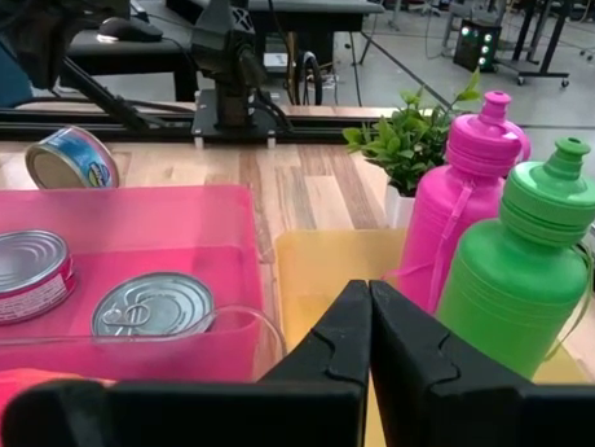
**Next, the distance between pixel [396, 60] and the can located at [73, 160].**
Approx. 441.4 cm.

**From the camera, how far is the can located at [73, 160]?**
Approx. 42.5 cm.

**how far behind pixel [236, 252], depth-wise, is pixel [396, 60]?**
Approx. 389.1 cm.

